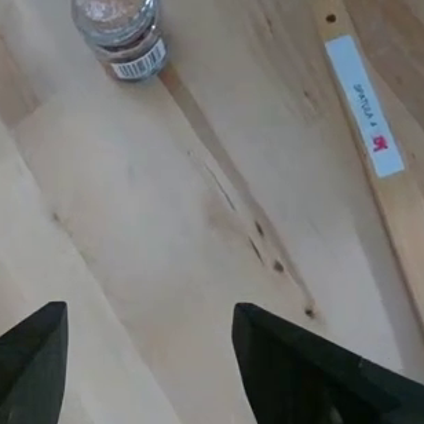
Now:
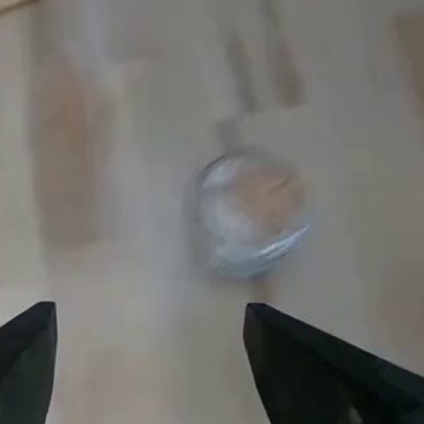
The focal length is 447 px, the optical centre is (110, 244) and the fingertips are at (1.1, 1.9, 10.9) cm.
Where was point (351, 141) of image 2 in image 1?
out of view
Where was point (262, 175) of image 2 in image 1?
out of view
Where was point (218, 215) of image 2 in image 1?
[87, 12]
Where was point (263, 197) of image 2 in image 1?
out of view
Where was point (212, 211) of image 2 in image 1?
[83, 12]
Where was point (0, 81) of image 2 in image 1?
out of view
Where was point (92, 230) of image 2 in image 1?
[34, 98]
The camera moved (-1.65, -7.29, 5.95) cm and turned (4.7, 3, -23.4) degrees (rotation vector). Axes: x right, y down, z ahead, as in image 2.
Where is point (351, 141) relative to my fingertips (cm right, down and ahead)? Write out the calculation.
In image 1: out of view, so can't triangulate
Depth ≈ 19.8 cm
Right of the camera = (x - centre x) · depth / focal length = (351 - 110) · 19.8 / 447 = 10.7 cm
Down from the camera = (y - centre y) · depth / focal length = (141 - 244) · 19.8 / 447 = -4.6 cm
From the fingertips = (right, down, depth) - fingertips = (10.7, -4.6, 19.8) - (1.1, 1.9, 10.9) = (9.6, -6.5, 8.9) cm
Would closing now pinch that exact spot? no
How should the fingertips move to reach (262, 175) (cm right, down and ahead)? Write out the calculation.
In image 1: out of view, so can't triangulate
Depth ≈ 14.1 cm
Right of the camera = (x - centre x) · depth / focal length = (262 - 110) · 14.1 / 447 = 4.8 cm
Down from the camera = (y - centre y) · depth / focal length = (175 - 244) · 14.1 / 447 = -2.2 cm
From the fingertips = (right, down, depth) - fingertips = (4.8, -2.2, 14.1) - (1.1, 1.9, 10.9) = (3.7, -4.1, 3.2) cm
Would closing now pinch that exact spot? no
